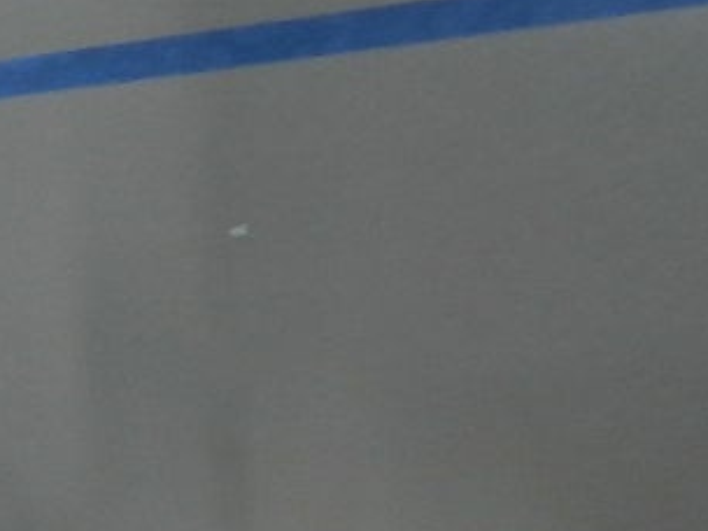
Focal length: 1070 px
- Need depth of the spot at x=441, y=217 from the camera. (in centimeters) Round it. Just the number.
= 24
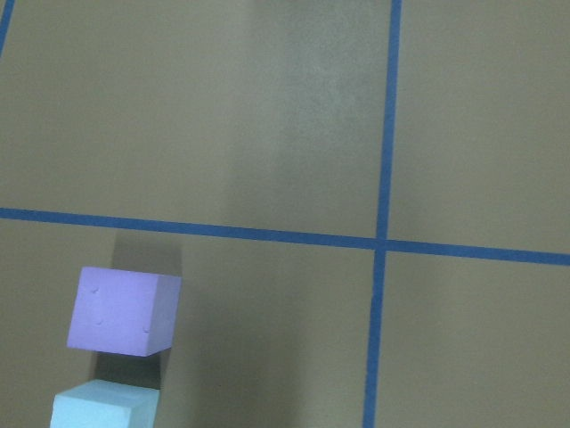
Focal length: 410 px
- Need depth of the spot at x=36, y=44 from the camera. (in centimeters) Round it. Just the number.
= 42
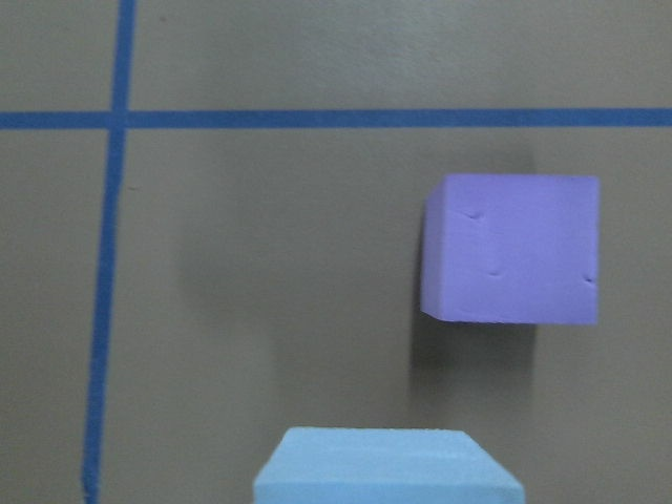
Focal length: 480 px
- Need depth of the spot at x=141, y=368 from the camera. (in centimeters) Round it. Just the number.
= 26
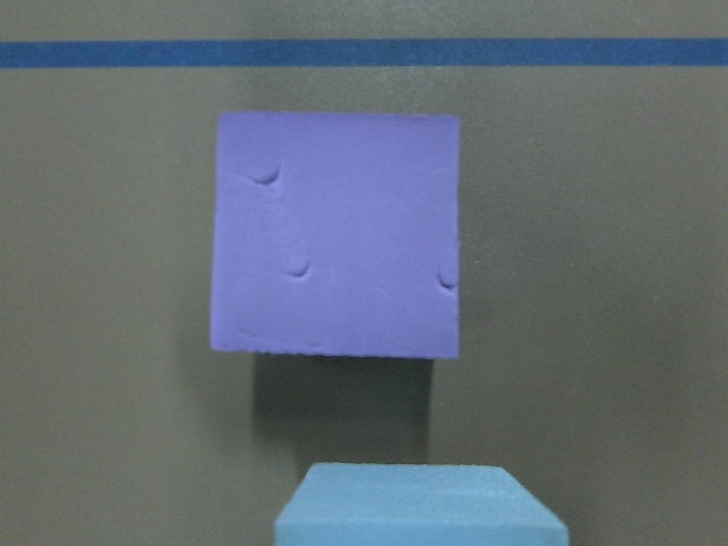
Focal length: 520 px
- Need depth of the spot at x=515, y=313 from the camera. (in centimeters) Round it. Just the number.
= 19
